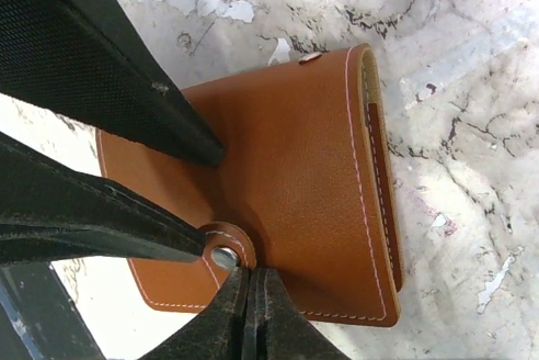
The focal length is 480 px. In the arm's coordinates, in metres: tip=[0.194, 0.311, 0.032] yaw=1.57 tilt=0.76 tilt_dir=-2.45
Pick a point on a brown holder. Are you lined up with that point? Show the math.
Brown holder: pixel (294, 203)
Going straight down, the gripper lands at: (286, 254)
Offset right in the picture ≈ 0.012 m
Offset up in the picture ≈ 0.025 m
Picture right, in the arm's axes = (cos(yaw), sin(yaw)) = (cos(1.57), sin(1.57)) = (0.001, 1.000)
Picture up, in the arm's axes = (-sin(yaw), cos(yaw)) = (-1.000, 0.001)
Move = offset right × picture right + offset up × picture up = 0.012 × (0.001, 1.000) + 0.025 × (-1.000, 0.001) = (-0.025, 0.012) m
Goal = tip + move = (0.194, 0.311) + (-0.025, 0.012) = (0.169, 0.323) m
Length of the move = √((-0.025)² + 0.012²) = 0.028 m
Lined up (within 0.02 m)? 0.028 ≥ 0.02, so no
